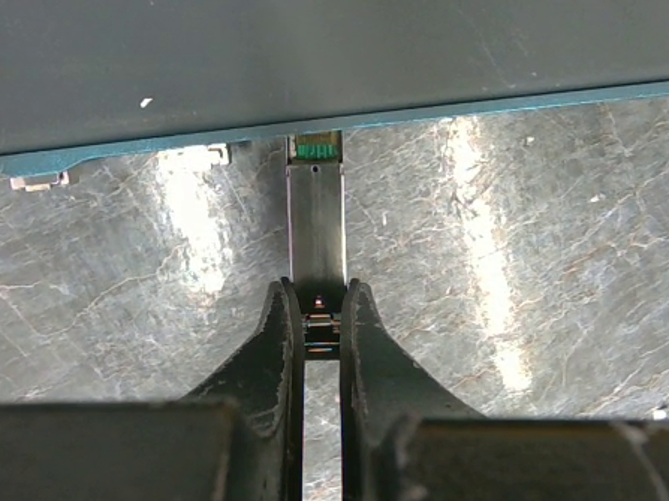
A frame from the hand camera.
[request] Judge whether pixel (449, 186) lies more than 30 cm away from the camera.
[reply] No
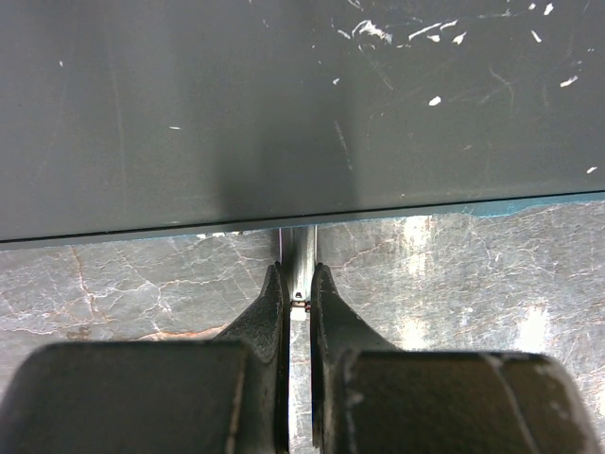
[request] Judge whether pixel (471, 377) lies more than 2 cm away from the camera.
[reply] Yes
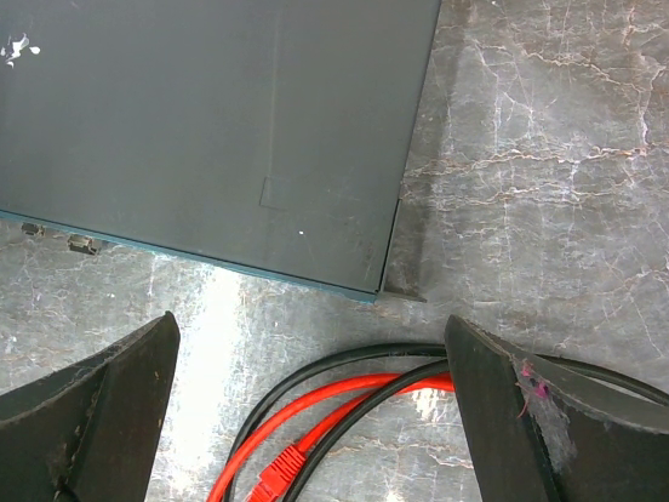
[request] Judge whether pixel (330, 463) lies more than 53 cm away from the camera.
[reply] No
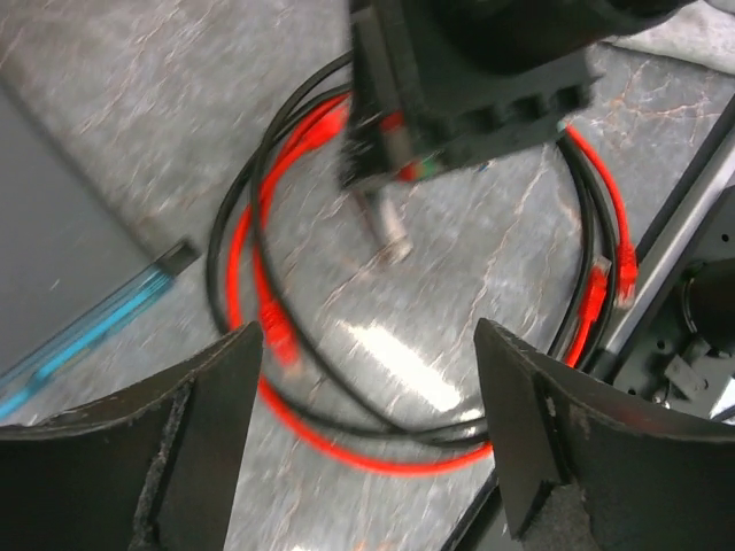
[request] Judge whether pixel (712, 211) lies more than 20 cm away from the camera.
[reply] Yes
